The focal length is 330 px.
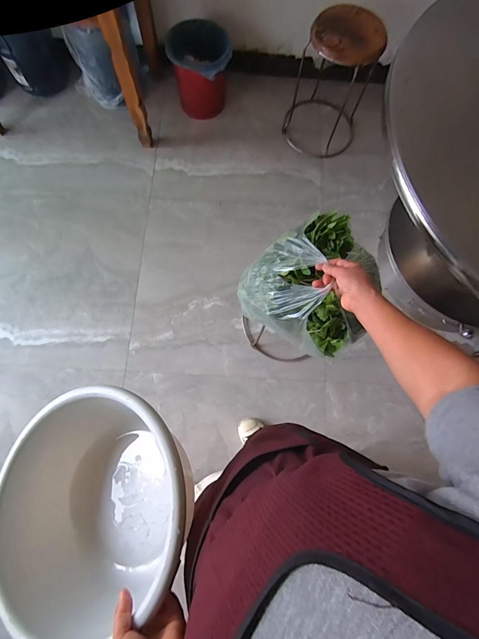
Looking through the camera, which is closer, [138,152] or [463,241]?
[463,241]

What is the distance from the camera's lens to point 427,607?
5.86 inches

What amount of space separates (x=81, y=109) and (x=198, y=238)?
0.98 m

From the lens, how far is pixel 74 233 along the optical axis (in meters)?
1.47

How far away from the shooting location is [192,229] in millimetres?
1475

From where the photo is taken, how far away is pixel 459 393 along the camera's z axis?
0.995 ft

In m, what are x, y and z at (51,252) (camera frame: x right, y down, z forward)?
(-0.831, -0.294, 1.438)

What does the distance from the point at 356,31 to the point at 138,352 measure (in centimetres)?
147.9

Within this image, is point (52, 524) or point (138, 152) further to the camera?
point (138, 152)

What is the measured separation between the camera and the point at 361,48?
1193 mm

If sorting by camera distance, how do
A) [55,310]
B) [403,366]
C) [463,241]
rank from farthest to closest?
[55,310] > [463,241] > [403,366]

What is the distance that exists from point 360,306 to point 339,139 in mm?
1419

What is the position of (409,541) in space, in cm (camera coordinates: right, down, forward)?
(9.0, 11.7, 17.2)

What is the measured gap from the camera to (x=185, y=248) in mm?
1457

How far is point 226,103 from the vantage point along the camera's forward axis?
167.9 centimetres

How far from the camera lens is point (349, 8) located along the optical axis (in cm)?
124.8

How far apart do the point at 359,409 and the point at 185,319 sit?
0.79 metres

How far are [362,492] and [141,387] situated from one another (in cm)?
118.3

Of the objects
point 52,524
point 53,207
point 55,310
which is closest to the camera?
point 52,524

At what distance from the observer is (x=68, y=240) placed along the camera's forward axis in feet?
4.78

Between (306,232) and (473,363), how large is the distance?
1.333 ft

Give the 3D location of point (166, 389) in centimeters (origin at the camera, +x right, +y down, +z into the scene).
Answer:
(-29.2, 28.2, 131.3)
